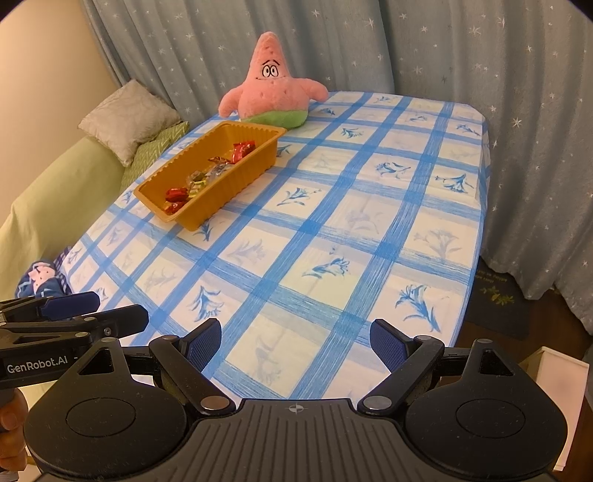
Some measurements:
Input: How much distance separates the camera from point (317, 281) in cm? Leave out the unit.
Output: 33.1
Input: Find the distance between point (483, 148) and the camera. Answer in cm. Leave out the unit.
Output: 42.2
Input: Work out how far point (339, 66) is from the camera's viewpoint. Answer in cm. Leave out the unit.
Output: 72.7
